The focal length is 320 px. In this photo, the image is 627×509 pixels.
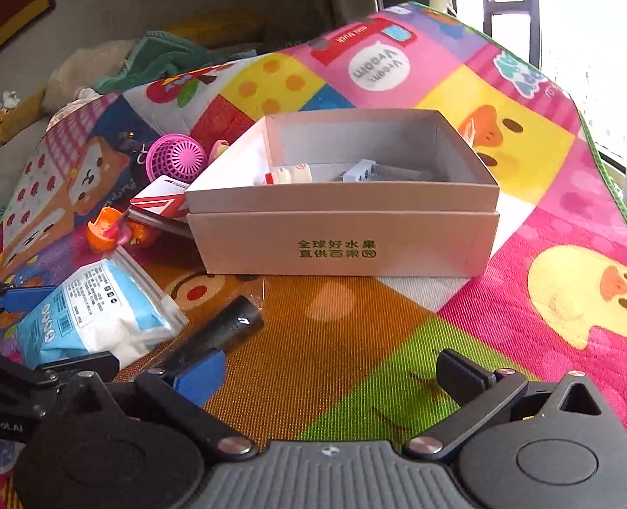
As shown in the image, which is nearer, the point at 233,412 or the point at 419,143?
the point at 233,412

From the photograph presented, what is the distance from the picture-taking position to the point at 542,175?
0.984 ft

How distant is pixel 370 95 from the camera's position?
36.6cm

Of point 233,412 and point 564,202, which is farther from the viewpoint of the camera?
point 564,202

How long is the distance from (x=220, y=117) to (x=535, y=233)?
1.249ft

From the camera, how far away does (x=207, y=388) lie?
0.11m

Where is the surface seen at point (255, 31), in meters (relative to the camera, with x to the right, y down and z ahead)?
(-0.188, -0.701, 0.828)

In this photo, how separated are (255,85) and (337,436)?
1.288 ft

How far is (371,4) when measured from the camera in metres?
0.55

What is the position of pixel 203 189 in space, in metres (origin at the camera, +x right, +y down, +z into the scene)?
(-0.068, -0.041, 0.190)

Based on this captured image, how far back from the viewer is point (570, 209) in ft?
0.82

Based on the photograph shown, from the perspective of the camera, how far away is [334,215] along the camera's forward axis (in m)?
0.19

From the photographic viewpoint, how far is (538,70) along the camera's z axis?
0.37 metres

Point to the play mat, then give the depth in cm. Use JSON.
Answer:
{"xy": [542, 177], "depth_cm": 29.8}

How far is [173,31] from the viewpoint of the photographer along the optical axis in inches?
30.14

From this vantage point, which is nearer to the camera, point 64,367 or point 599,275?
point 64,367

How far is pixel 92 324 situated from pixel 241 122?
0.31 metres

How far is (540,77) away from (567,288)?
0.40 meters
